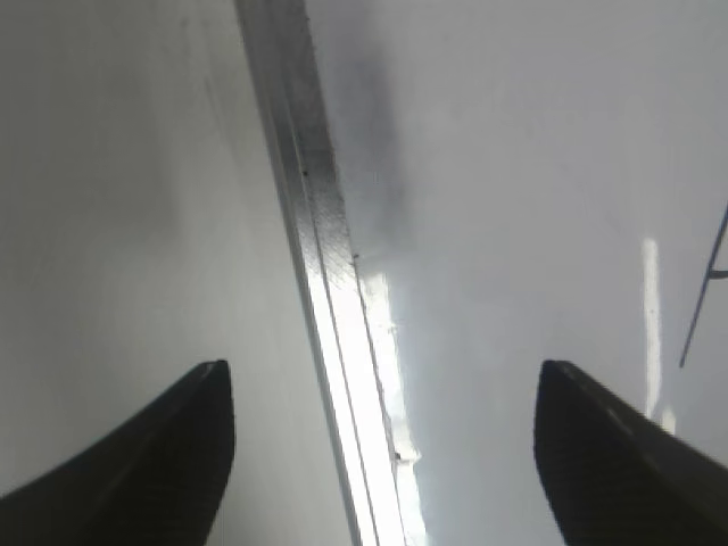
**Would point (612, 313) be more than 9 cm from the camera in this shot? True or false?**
true

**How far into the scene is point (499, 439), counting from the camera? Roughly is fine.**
about 0.22 m

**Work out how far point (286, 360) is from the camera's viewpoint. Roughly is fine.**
about 0.20 m

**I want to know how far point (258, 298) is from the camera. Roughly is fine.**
about 0.19 m

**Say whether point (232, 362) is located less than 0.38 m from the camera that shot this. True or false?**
true

